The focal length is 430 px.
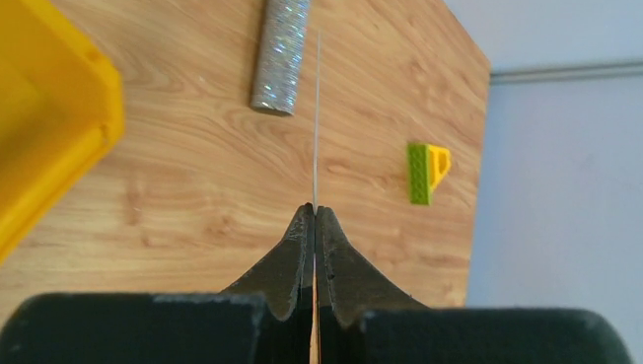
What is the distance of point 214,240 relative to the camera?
379 millimetres

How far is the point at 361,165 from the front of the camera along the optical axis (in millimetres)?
561

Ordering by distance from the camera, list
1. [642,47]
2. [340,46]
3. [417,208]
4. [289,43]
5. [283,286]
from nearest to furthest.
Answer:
[283,286]
[289,43]
[340,46]
[417,208]
[642,47]

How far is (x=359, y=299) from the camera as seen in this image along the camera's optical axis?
7.5 cm

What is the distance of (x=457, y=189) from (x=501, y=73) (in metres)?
0.341

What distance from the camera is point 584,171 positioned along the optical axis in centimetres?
86.7

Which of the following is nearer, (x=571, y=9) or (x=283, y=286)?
(x=283, y=286)

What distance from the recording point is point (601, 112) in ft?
2.844

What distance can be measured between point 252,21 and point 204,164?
144mm

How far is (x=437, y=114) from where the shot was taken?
74.2cm

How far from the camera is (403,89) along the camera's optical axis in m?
0.639

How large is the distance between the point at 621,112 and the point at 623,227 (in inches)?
9.01

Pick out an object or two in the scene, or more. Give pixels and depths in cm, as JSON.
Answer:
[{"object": "card", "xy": [319, 111], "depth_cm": 48.1}]

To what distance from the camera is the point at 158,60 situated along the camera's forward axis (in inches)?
12.72

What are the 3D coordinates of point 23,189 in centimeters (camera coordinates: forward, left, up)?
(22.3, 15.8, -0.4)

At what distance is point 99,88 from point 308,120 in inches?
10.41

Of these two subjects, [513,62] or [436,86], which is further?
[513,62]

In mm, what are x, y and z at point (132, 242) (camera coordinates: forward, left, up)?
(318, 141, -45)
